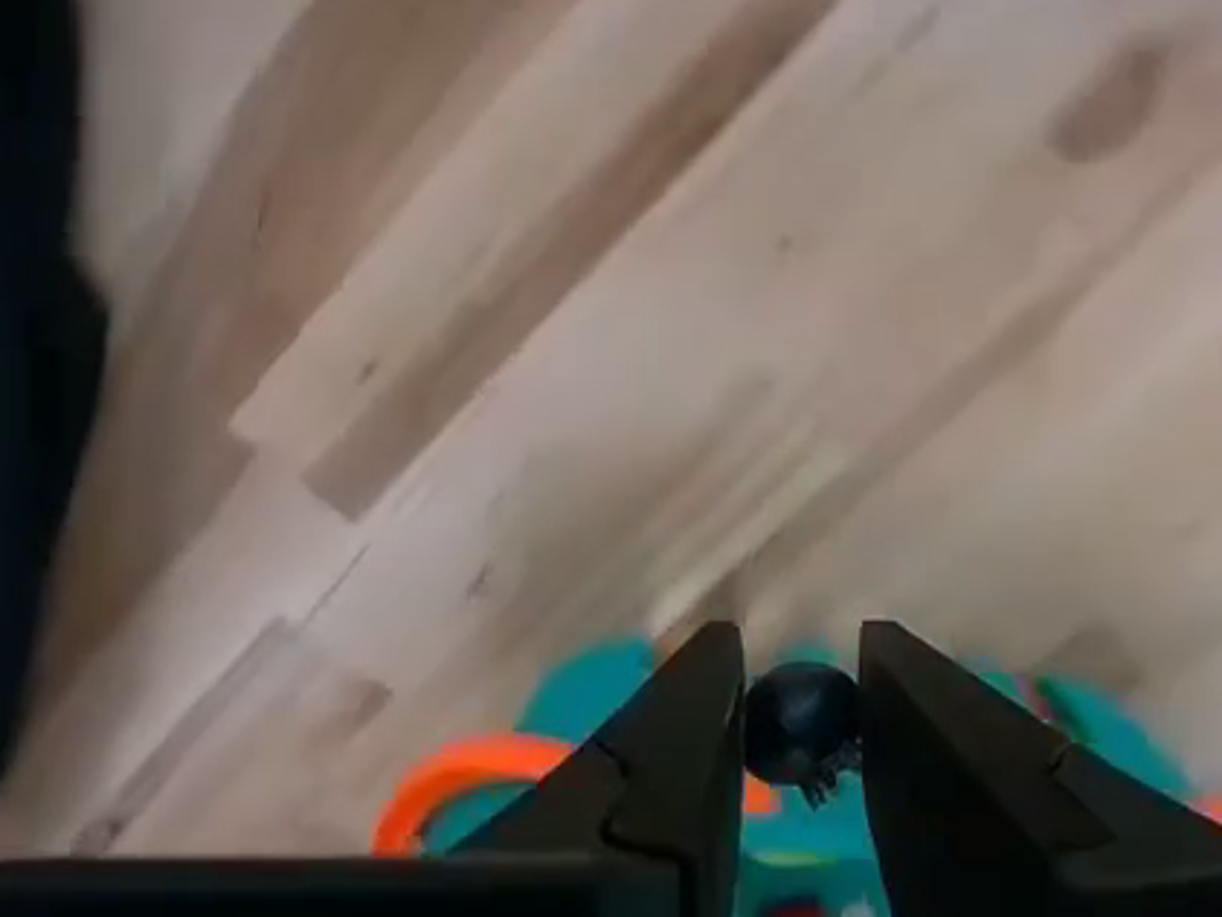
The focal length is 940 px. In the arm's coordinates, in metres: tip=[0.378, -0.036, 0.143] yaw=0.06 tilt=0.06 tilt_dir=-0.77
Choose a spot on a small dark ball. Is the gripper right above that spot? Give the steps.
Small dark ball: at (802, 697)
Spot straight below the gripper: (745, 356)
Offset right in the image ≈ -0.001 m
Offset up in the image ≈ -0.004 m
Image right, in the arm's axes = (cos(yaw), sin(yaw)) = (cos(0.06), sin(0.06)) = (0.998, 0.060)
Image up, in the arm's axes = (-sin(yaw), cos(yaw)) = (-0.060, 0.998)
Move = offset right × image right + offset up × image up = -0.001 × (0.998, 0.060) + (-0.004) × (-0.060, 0.998) = (-0.001, -0.004) m
Target = tip + move = (0.378, -0.036) + (-0.001, -0.004) = (0.377, -0.040) m
Distance to move = √((-0.001)² + (-0.004)²) = 0.004 m
Lined up (within 0.02 m)? 0.004 < 0.02, so yes
